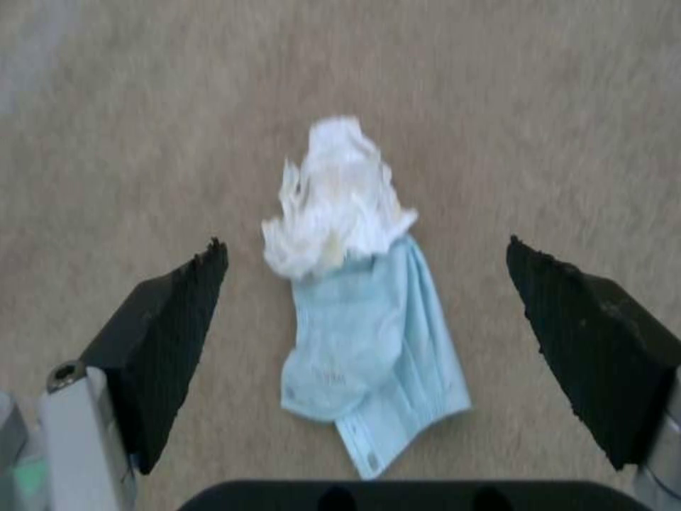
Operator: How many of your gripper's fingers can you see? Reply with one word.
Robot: Two
Operator: Find the depth of the spot at pixel column 100, row 109. In cm, please.
Robot: 32.0 cm.
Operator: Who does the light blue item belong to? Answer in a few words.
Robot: I can't tell from the photo.
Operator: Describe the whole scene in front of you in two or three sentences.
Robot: A crumpled white tissue and a folded light blue face mask lie together on a plain brownish-beige surface. The tissue partly covers the top of the mask. My dark gripper fingers are visible on either side, and the picture is a little blurry.
